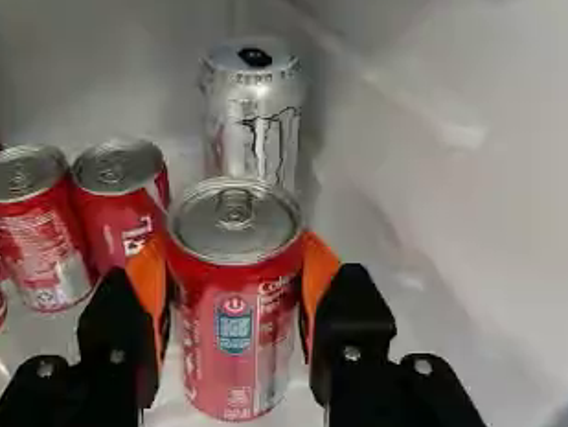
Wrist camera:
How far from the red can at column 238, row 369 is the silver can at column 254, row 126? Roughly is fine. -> My estimate is 13 centimetres.
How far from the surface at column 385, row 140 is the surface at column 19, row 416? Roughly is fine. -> My estimate is 19 centimetres.
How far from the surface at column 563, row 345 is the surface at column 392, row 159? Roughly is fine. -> My estimate is 10 centimetres.
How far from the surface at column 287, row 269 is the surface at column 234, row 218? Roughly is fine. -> My estimate is 3 centimetres.
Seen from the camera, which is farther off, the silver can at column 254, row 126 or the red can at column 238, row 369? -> That's the silver can.
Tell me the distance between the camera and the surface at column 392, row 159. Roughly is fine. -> Roughly 22 centimetres.
